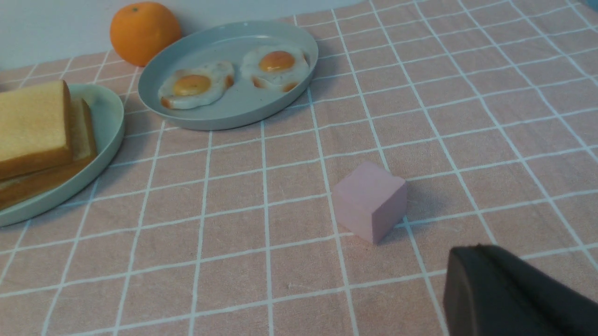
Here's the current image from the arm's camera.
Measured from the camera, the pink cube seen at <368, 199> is 25.8 cm away.
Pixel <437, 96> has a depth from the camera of 37.8 cm.
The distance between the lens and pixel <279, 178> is 33.5 cm.
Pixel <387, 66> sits 42.6 cm from the camera.
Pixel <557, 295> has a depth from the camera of 7.6 cm.
